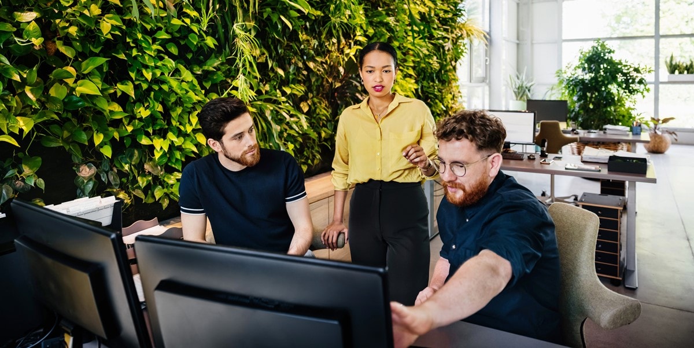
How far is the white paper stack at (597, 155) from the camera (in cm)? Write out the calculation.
Edge pixels: (583, 150), (612, 154)
Actual span ≈ 27.2 cm
Apparent span = √((612 − 583)² + (154 − 150)²) = 29 px
Focal length ≈ 470 px
Distance = focal length × actual span ÷ apparent span = 470 × 27.2 ÷ 29 = 440.8 cm
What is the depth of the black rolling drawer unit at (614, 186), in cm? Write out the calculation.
Edge pixels: (600, 186), (626, 189)
Actual span ≈ 29.7 cm
Apparent span = √((626 − 600)² + (189 − 186)²) = 26 px
Distance = focal length × actual span ÷ apparent span = 470 × 29.7 ÷ 26 = 536.9 cm
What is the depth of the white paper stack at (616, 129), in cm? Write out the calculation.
Edge pixels: (603, 128), (630, 129)
Actual span ≈ 37.9 cm
Apparent span = √((630 − 603)² + (129 − 128)²) = 27 px
Distance = focal length × actual span ÷ apparent span = 470 × 37.9 ÷ 27 = 659.7 cm
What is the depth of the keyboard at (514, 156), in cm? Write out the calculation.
Edge pixels: (501, 155), (524, 156)
Actual span ≈ 22.9 cm
Apparent span = √((524 − 501)² + (156 − 155)²) = 23 px
Distance = focal length × actual span ÷ apparent span = 470 × 22.9 ÷ 23 = 468.0 cm
